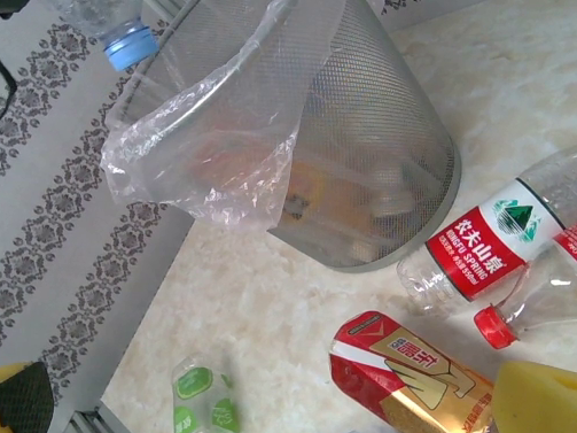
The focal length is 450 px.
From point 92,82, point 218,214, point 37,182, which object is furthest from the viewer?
point 92,82

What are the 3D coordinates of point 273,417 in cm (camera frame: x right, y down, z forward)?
(-1.6, 21.4, 48.1)

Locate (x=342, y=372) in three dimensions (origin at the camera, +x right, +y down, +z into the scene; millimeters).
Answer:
(45, 130, 378)

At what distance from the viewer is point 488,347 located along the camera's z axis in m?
0.37

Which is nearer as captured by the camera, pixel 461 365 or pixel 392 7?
pixel 461 365

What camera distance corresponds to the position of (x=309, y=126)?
0.35m

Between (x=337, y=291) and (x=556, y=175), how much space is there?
252 millimetres

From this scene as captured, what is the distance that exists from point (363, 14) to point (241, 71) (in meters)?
0.13

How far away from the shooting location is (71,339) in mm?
768

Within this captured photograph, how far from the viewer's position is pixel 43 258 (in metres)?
0.73

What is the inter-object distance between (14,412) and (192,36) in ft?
1.62

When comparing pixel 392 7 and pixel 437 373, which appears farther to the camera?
pixel 392 7

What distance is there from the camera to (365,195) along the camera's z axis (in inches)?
16.29

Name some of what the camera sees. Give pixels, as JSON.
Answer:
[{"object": "clear bag", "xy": [211, 151]}]

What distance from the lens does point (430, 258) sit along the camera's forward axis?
1.246ft

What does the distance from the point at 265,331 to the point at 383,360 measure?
9.31 inches

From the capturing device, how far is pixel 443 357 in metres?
0.34

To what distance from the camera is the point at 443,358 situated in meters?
0.34
